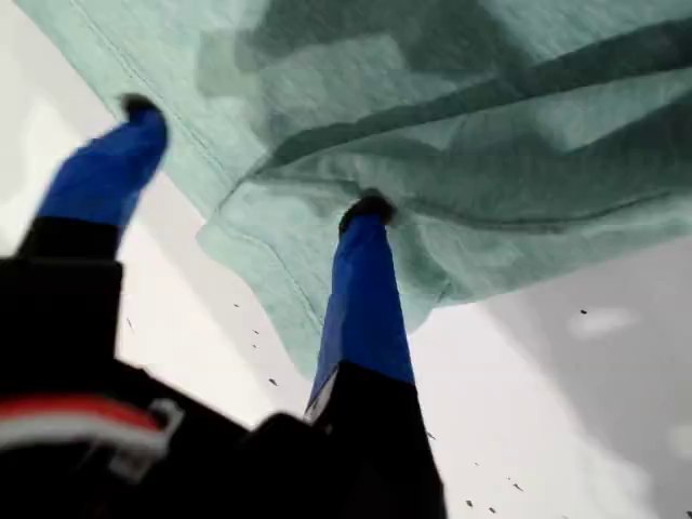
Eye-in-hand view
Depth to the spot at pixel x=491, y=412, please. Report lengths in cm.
20.3
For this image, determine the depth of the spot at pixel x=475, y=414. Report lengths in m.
0.207
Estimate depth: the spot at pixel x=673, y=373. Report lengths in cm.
15.9
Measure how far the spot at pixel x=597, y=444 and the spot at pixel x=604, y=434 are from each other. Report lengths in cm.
0.6
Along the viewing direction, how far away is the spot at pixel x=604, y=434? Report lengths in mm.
182
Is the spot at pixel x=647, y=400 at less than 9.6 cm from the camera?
no
